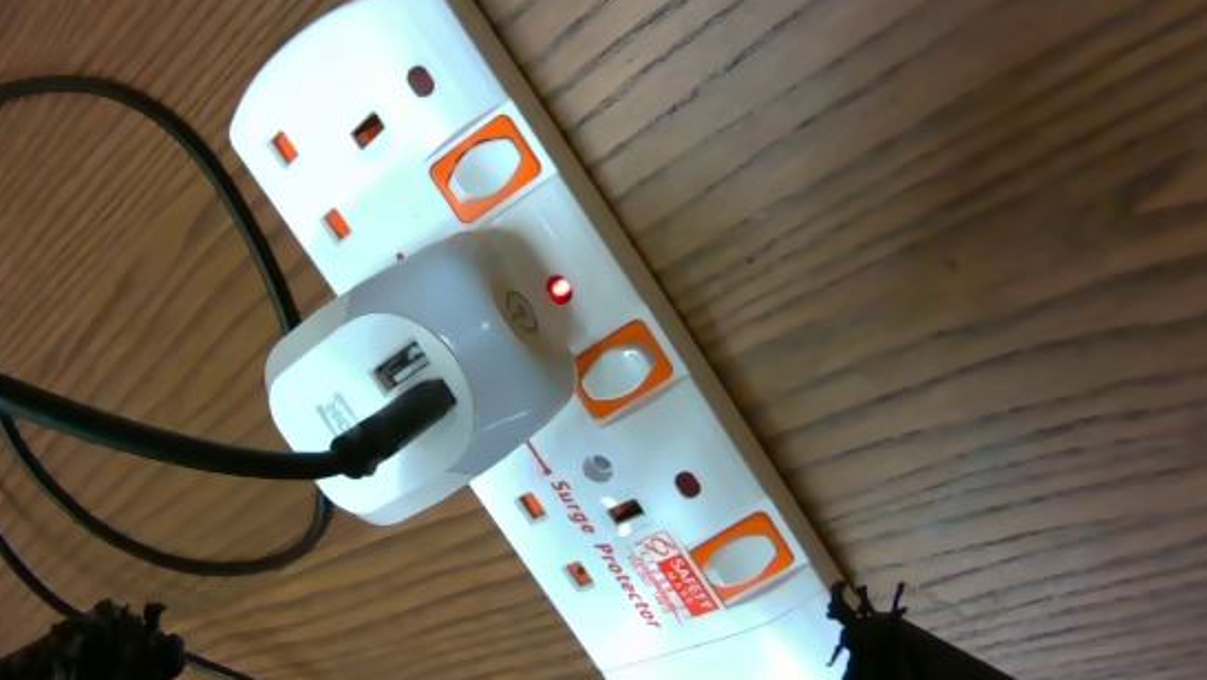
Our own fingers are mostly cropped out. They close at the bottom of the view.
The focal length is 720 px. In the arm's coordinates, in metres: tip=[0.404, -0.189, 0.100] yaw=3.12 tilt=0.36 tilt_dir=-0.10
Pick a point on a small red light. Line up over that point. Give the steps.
Small red light: at (557, 288)
Going straight down, the gripper lands at: (633, 407)
Offset right in the picture ≈ -0.019 m
Offset up in the picture ≈ 0.027 m
Picture right, in the arm's axes = (cos(yaw), sin(yaw)) = (cos(3.12), sin(3.12)) = (-1.000, 0.022)
Picture up, in the arm's axes = (-sin(yaw), cos(yaw)) = (-0.022, -1.000)
Move = offset right × picture right + offset up × picture up = -0.019 × (-1.000, 0.022) + 0.027 × (-0.022, -1.000) = (0.018, -0.027) m
New position = tip + move = (0.404, -0.189) + (0.018, -0.027) = (0.422, -0.216) m
Distance to move = √(0.018² + (-0.027)²) = 0.032 m
Lined up before the move (within 0.02 m)? 0.032 ≥ 0.02, so no
